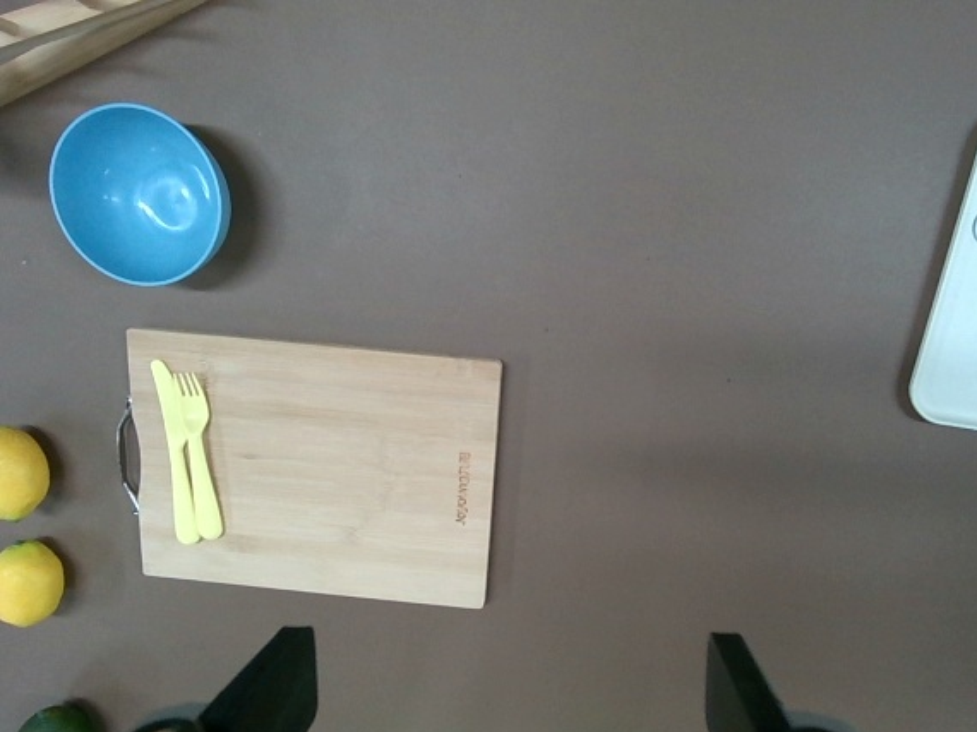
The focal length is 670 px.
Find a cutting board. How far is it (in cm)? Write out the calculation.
Pixel: (352, 455)
Edge pixels: (141, 454), (493, 484)
Apparent span = √((493 − 141)² + (484 − 454)²) = 353 px
Actual span ≈ 32.4 cm
Depth = focal length × actual span / apparent span = 670 × 32.4 / 353 = 61.5 cm
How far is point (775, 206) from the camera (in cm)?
55.7
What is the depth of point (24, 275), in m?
0.580
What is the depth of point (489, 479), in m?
0.603
